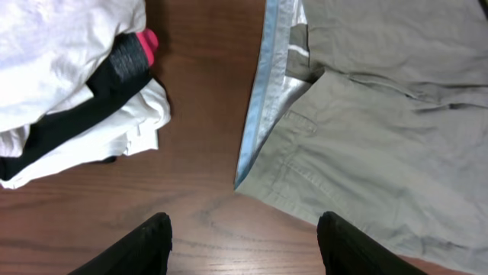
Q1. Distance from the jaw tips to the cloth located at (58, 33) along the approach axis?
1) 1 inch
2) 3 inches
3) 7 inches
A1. 3)

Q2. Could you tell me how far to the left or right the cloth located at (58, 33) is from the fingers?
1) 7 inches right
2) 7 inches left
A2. 2)

